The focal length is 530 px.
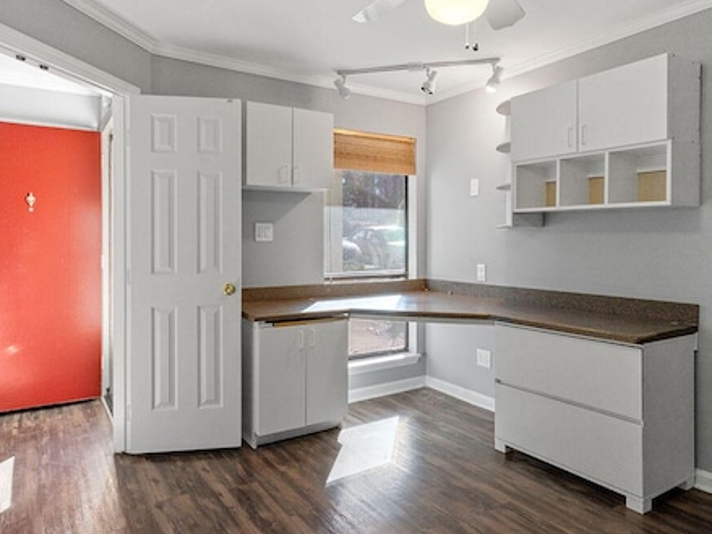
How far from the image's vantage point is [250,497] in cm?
264

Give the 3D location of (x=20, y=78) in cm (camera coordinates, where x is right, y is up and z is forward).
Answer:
(-242, 136, 385)

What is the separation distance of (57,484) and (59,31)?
2305 mm

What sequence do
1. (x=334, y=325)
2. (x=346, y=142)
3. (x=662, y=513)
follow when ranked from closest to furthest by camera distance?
(x=662, y=513) → (x=334, y=325) → (x=346, y=142)

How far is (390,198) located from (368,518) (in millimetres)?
2713

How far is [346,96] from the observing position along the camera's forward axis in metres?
3.80

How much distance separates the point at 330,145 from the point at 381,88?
871mm

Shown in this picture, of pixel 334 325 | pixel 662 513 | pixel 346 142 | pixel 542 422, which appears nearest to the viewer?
pixel 662 513

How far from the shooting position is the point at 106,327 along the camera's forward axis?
13.5 ft

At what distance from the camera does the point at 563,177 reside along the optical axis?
3.07m

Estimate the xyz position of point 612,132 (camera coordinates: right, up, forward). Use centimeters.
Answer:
(134, 71, 274)

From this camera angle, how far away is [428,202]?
4550 mm

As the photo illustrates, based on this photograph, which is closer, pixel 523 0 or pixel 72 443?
pixel 523 0

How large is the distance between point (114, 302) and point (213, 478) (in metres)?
1.19

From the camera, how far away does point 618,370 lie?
2.50 metres

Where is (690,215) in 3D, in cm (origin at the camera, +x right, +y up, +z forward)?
(175, 27, 273)

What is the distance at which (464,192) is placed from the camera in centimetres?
419

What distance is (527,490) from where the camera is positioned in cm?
271

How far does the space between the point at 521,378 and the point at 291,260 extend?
1835mm

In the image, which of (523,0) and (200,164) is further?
(200,164)

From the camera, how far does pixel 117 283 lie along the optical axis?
10.5ft

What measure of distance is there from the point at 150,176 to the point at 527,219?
94.5 inches

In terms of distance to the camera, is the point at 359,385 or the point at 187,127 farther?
the point at 359,385
